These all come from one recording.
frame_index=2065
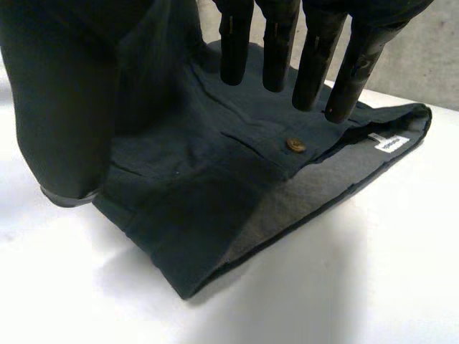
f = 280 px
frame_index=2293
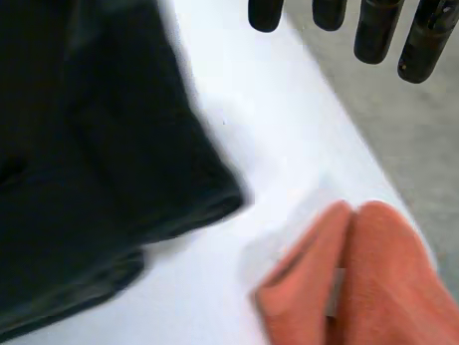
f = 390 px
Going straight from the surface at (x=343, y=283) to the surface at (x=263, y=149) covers 5 inches.
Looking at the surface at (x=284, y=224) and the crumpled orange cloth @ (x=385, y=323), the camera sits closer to the crumpled orange cloth @ (x=385, y=323).
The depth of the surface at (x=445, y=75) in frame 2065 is 23 inches.
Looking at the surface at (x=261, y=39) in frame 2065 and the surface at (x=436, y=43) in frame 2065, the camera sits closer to the surface at (x=436, y=43) in frame 2065.
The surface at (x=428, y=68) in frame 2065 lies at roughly 23 inches from the camera.
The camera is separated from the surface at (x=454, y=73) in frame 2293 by 20 inches.
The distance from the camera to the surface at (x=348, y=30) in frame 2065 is 26 inches.
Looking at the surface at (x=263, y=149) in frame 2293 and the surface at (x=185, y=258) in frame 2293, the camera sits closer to the surface at (x=185, y=258) in frame 2293.
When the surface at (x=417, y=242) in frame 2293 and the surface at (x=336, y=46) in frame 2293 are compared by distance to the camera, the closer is the surface at (x=417, y=242) in frame 2293.
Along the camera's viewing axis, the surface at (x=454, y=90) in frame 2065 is 22 inches out.
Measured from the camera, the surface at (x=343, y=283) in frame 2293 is 11 inches away.
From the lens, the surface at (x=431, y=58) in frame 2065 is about 23 inches away.
